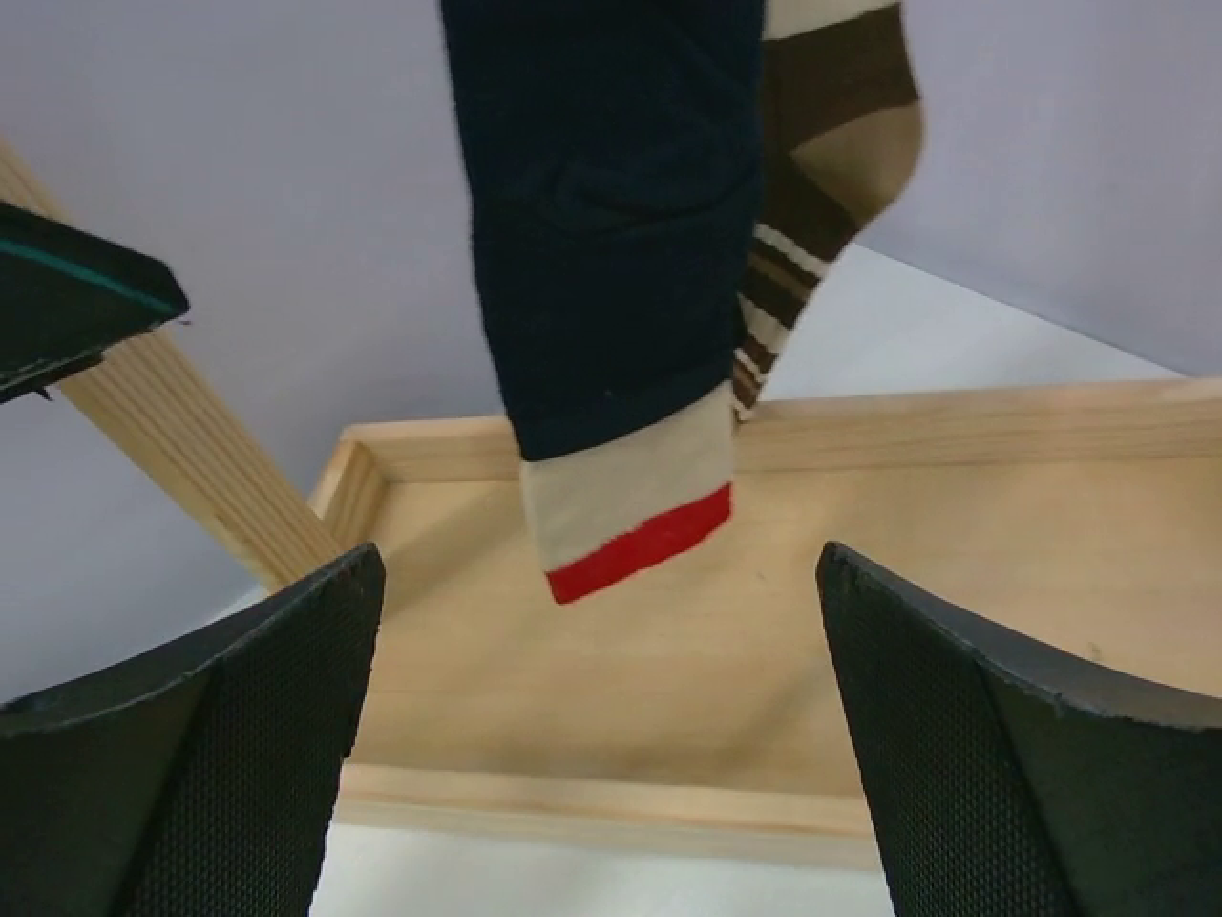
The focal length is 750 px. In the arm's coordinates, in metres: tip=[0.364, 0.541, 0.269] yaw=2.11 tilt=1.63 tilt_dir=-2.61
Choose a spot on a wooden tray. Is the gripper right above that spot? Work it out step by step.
Wooden tray: at (659, 715)
Where the gripper would land: (709, 896)
Error right in the picture: about -0.017 m
Error up in the picture: about 0.081 m
Picture right, in the arm's axes = (cos(yaw), sin(yaw)) = (cos(2.11), sin(2.11)) = (-0.513, 0.858)
Picture up, in the arm's axes = (-sin(yaw), cos(yaw)) = (-0.858, -0.513)
Move = error right * picture right + error up * picture up = -0.017 * (-0.513, 0.858) + 0.081 * (-0.858, -0.513) = (-0.061, -0.056) m
Goal = tip + move = (0.364, 0.541) + (-0.061, -0.056) = (0.303, 0.485) m
Distance to move = sqrt((-0.061)^2 + (-0.056)^2) = 0.083 m
Lined up (within 0.02 m)? 0.083 >= 0.02, so no
